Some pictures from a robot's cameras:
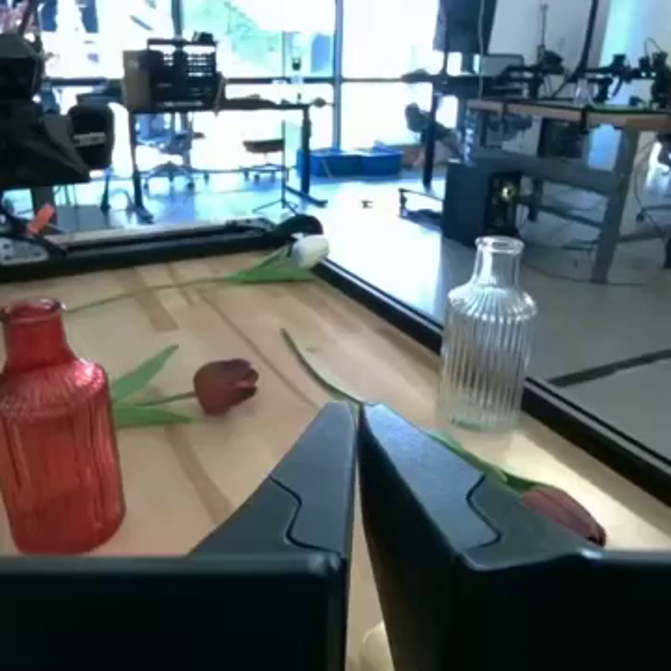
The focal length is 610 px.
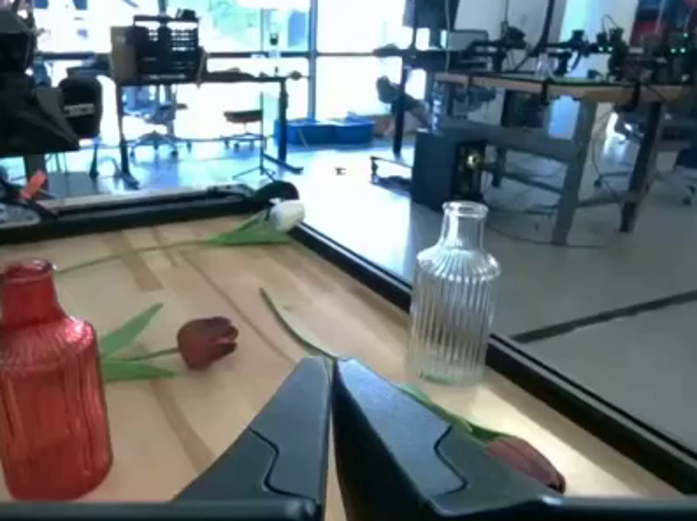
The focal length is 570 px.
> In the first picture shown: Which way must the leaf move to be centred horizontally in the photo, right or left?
right
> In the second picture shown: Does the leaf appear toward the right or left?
left
